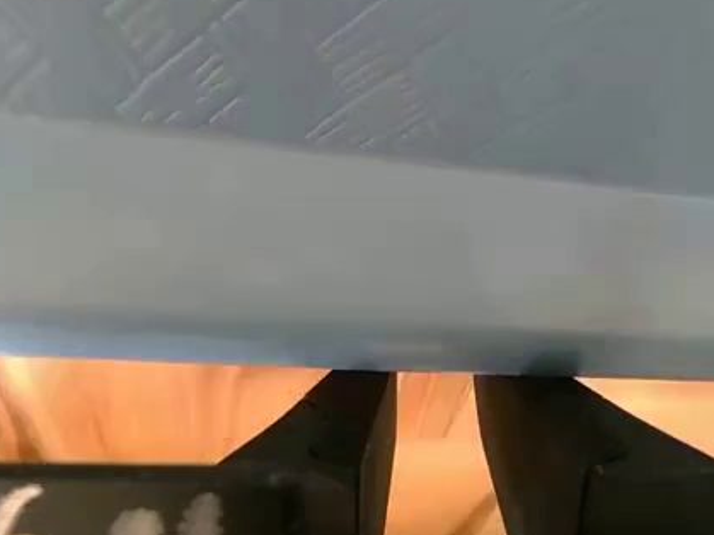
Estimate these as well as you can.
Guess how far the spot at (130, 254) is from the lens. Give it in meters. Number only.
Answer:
0.08
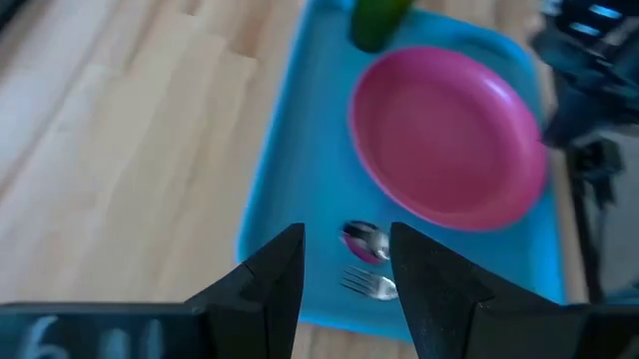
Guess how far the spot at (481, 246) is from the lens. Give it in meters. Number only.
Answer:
0.38
